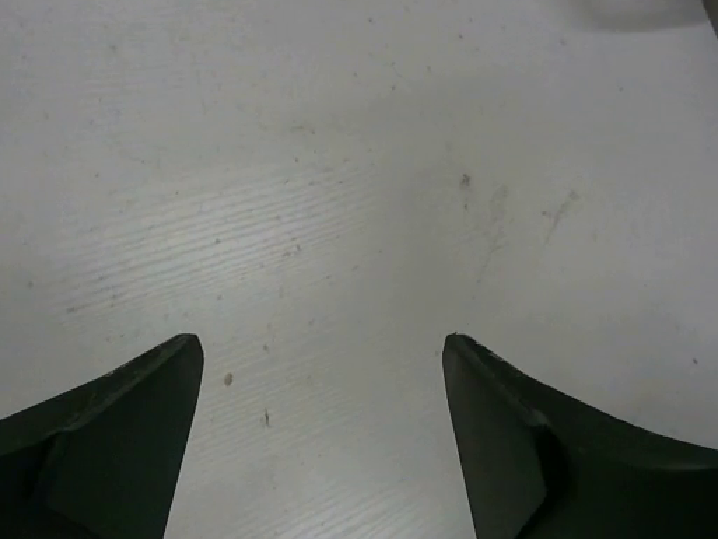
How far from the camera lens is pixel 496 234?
364 millimetres

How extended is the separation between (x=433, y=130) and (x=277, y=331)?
170 mm

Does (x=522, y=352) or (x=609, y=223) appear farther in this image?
(x=609, y=223)

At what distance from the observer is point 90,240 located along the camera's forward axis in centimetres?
24.8

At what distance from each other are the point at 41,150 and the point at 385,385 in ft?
0.686

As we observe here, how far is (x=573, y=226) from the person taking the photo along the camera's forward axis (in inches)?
15.75

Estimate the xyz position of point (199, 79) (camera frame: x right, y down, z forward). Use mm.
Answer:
(-86, -102, 291)

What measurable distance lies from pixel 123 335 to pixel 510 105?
30.2cm

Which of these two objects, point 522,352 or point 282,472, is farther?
point 522,352

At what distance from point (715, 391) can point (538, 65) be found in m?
0.291

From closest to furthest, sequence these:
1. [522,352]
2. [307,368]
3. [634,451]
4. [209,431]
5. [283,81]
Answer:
[634,451], [209,431], [307,368], [283,81], [522,352]

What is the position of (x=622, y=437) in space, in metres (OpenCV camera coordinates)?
(0.037, 0.024, 0.077)

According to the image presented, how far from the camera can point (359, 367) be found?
11.72 inches

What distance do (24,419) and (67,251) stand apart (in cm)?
17.8

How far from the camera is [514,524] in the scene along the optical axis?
9.2cm

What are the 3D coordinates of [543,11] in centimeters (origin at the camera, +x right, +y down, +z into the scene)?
(14.5, -20.2, 43.8)

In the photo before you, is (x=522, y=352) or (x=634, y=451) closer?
(x=634, y=451)

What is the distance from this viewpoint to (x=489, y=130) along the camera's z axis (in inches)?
15.03

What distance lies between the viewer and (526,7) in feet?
1.410

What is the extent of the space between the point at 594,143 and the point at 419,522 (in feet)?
1.019

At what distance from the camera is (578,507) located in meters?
0.068

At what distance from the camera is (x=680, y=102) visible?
1.639ft

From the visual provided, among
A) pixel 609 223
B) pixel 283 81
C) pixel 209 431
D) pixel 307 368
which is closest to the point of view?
pixel 209 431
